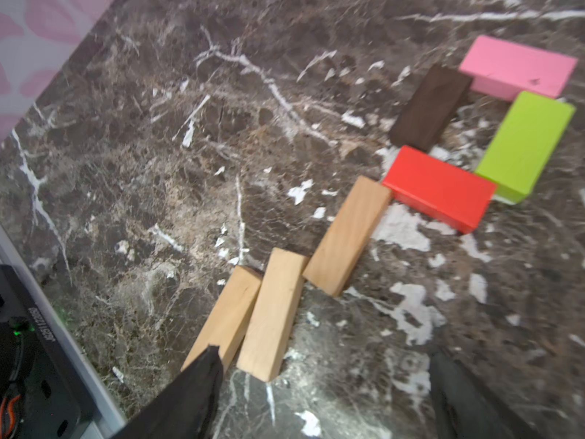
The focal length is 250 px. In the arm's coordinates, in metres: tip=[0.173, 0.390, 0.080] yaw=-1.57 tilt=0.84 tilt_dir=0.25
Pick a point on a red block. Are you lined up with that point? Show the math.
Red block: at (446, 192)
Spot straight below the gripper: (353, 343)
Offset right in the image ≈ 0.064 m
Offset up in the image ≈ 0.081 m
Image right, in the arm's axes = (cos(yaw), sin(yaw)) = (cos(-1.57), sin(-1.57)) = (0.001, -1.000)
Image up, in the arm's axes = (-sin(yaw), cos(yaw)) = (1.000, 0.001)
Move = offset right × image right + offset up × image up = 0.064 × (0.001, -1.000) + 0.081 × (1.000, 0.001) = (0.081, -0.064) m
Goal = tip + move = (0.173, 0.390) + (0.081, -0.064) = (0.254, 0.326) m
Length of the move = √(0.081² + (-0.064)²) = 0.103 m
Lined up (within 0.02 m)? 0.103 ≥ 0.02, so no
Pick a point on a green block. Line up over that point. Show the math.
Green block: at (529, 133)
Spot straight below the gripper: (353, 343)
Offset right in the image ≈ 0.114 m
Offset up in the image ≈ 0.112 m
Image right, in the arm's axes = (cos(yaw), sin(yaw)) = (cos(-1.57), sin(-1.57)) = (0.001, -1.000)
Image up, in the arm's axes = (-sin(yaw), cos(yaw)) = (1.000, 0.001)
Move = offset right × image right + offset up × image up = 0.114 × (0.001, -1.000) + 0.112 × (1.000, 0.001) = (0.112, -0.114) m
Goal = tip + move = (0.173, 0.390) + (0.112, -0.114) = (0.285, 0.276) m
Length of the move = √(0.112² + (-0.114)²) = 0.160 m
Lined up before moving (within 0.02 m)? 0.160 ≥ 0.02, so no
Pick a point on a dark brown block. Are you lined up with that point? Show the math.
Dark brown block: at (434, 102)
Spot straight below the gripper: (353, 343)
Offset right in the image ≈ 0.065 m
Offset up in the image ≈ 0.143 m
Image right, in the arm's axes = (cos(yaw), sin(yaw)) = (cos(-1.57), sin(-1.57)) = (0.001, -1.000)
Image up, in the arm's axes = (-sin(yaw), cos(yaw)) = (1.000, 0.001)
Move = offset right × image right + offset up × image up = 0.065 × (0.001, -1.000) + 0.143 × (1.000, 0.001) = (0.143, -0.065) m
Goal = tip + move = (0.173, 0.390) + (0.143, -0.065) = (0.316, 0.325) m
Length of the move = √(0.143² + (-0.065)²) = 0.157 m
Lined up (within 0.02 m)? 0.157 ≥ 0.02, so no
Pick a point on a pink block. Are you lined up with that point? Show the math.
Pink block: at (507, 67)
Spot straight below the gripper: (353, 343)
Offset right in the image ≈ 0.112 m
Offset up in the image ≈ 0.159 m
Image right, in the arm's axes = (cos(yaw), sin(yaw)) = (cos(-1.57), sin(-1.57)) = (0.001, -1.000)
Image up, in the arm's axes = (-sin(yaw), cos(yaw)) = (1.000, 0.001)
Move = offset right × image right + offset up × image up = 0.112 × (0.001, -1.000) + 0.159 × (1.000, 0.001) = (0.159, -0.112) m
Goal = tip + move = (0.173, 0.390) + (0.159, -0.112) = (0.332, 0.278) m
Length of the move = √(0.159² + (-0.112)²) = 0.194 m
Lined up (within 0.02 m)? 0.194 ≥ 0.02, so no
